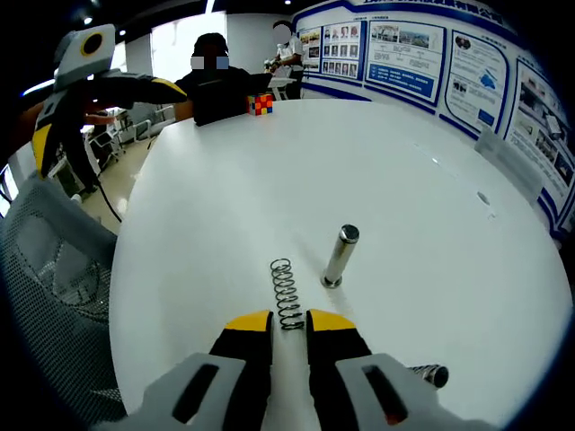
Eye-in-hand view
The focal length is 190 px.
- Let me check the distance from the spring seen at (285, 292) to point (245, 245). A rough figure will do.
- 56 millimetres
- Let me check the distance from point (243, 311) to the pin seen at (339, 255). A rough figure will do.
- 78 millimetres
- Let me check the distance from point (167, 142) to point (347, 127). A rough figure will do.
- 437 millimetres
- Let me check the distance from point (384, 285) to point (333, 87). A rough figure will do.
- 3567 millimetres
- What's the depth to the pin seen at (339, 255)? A rough figure will do.
- 107 millimetres
- What depth would a depth sensor at the camera report for the spring seen at (285, 292)? A rough figure will do.
- 132 millimetres
